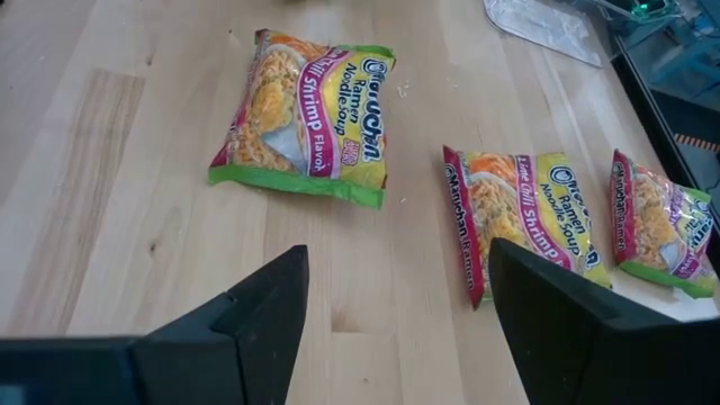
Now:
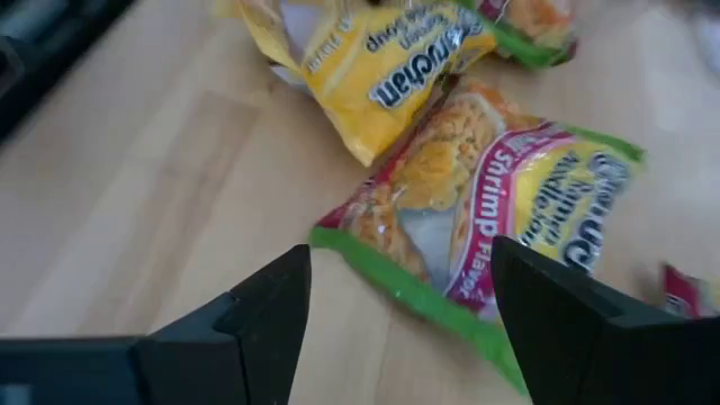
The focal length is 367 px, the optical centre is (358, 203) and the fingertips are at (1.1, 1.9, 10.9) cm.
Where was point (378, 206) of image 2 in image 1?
[246, 139]
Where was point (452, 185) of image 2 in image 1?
[285, 107]
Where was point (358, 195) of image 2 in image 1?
[230, 137]
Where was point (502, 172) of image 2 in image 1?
[313, 90]
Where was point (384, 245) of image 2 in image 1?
[260, 161]
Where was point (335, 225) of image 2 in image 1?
[224, 162]
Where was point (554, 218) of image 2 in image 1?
[351, 107]
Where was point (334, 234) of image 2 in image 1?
[225, 168]
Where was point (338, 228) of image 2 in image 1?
[226, 164]
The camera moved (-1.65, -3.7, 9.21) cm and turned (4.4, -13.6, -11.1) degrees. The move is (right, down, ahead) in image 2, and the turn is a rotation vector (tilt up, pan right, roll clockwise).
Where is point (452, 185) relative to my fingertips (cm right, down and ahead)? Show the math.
In image 1: (285, 107)
Lens distortion: small
With the camera's turn undone = (285, 107) rotated by (-4.4, 13.6, 11.1) degrees = (390, 134)
Disparity in x = 390 - 452 = -62 px
Pixels from centre = 390 - 358 = 32 px
Depth = (focal length * move right - pixels from centre * move ahead) / disparity = (367 * (-1.65) - 32 * 9.21) / (-62) = (-605.55 - 294.72) / (-62) = -900.27 / (-62) = 14.5 cm
Right of the camera = (x - centre x) * depth / focal length = (452 - 358) * 14.5 / 367 = 3.7 cm
Down from the camera = (y - centre y) * depth / focal length = (185 - 203) * 14.5 / 367 = -0.7 cm
Offset = (right, down, depth) - fingertips = (3.7, -0.7, 14.5) - (1.1, 1.9, 10.9) = (2.6, -2.6, 3.6) cm
If I closed now, would that point be between the fingertips? no
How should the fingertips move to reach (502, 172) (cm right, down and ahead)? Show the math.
In image 1: (313, 90)
Lens distortion: small
With the camera's turn undone = (313, 90) rotated by (-4.4, 13.6, 11.1) degrees = (420, 122)
Disparity in x = 420 - 502 = -82 px
Pixels from centre = 420 - 358 = 62 px
Depth = (focal length * move right - pixels from centre * move ahead) / disparity = (367 * (-1.65) - 62 * 9.21) / (-82) = (-605.55 - 571.02) / (-82) = -1176.57 / (-82) = 14.3 cm
Right of the camera = (x - centre x) * depth / focal length = (502 - 358) * 14.3 / 367 = 5.6 cm
Down from the camera = (y - centre y) * depth / focal length = (172 - 203) * 14.3 / 367 = -1.2 cm
Offset = (right, down, depth) - fingertips = (5.6, -1.2, 14.3) - (1.1, 1.9, 10.9) = (4.5, -3.1, 3.4) cm
If I closed now, would that point be between the fingertips? no
